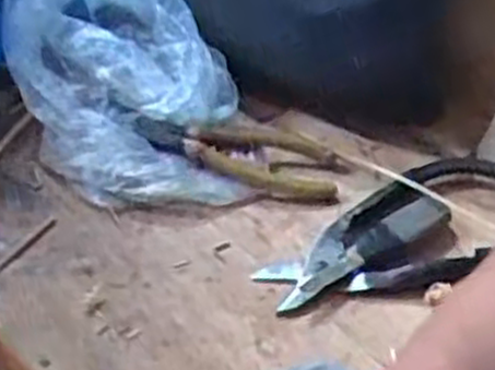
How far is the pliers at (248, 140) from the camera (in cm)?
61.7
